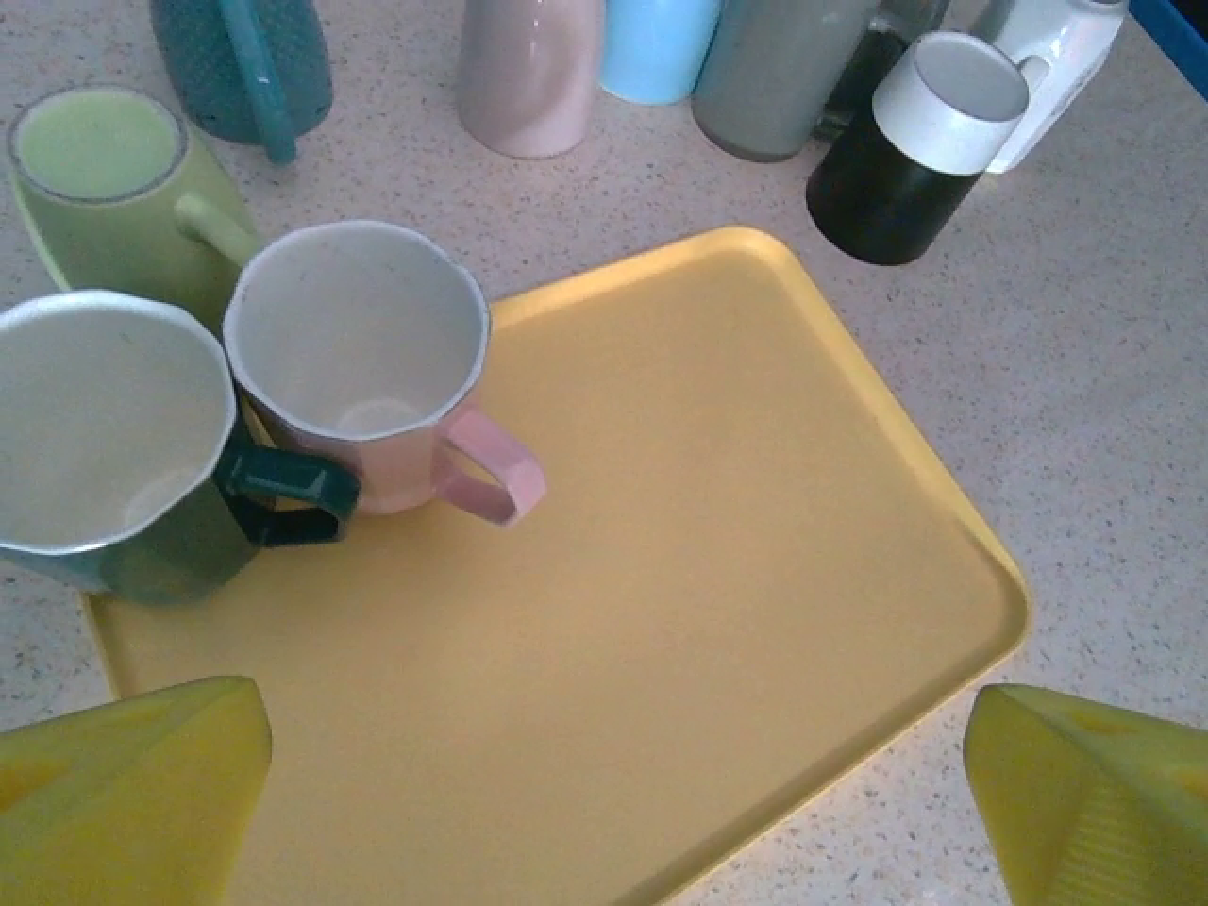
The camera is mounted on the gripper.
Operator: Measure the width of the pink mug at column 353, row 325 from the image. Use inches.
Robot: 2.8 inches.
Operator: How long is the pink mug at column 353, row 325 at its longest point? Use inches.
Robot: 4.1 inches.
